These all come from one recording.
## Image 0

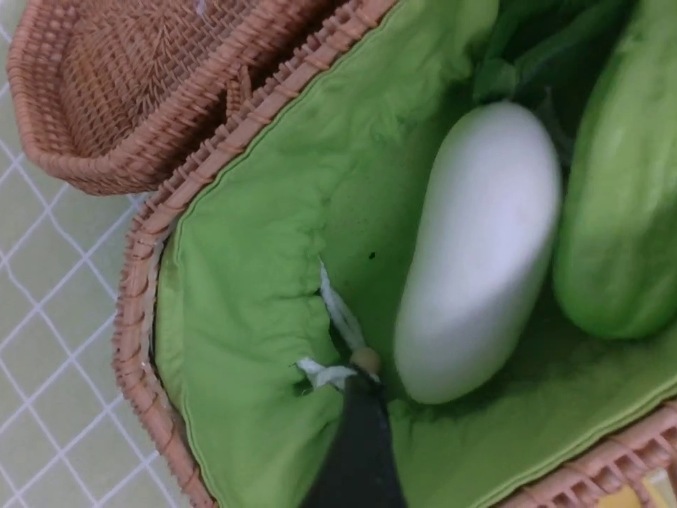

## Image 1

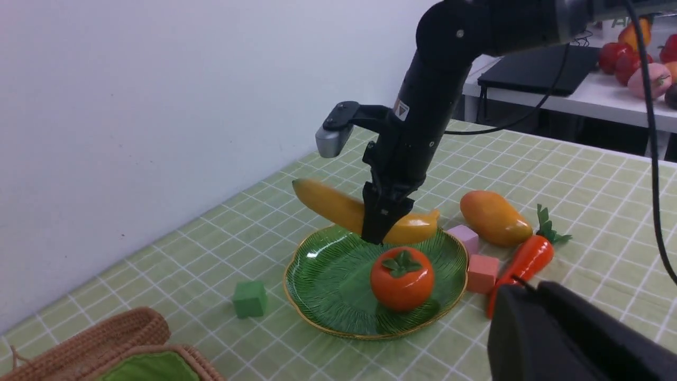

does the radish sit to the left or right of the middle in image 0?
Right.
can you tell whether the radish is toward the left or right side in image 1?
Right.
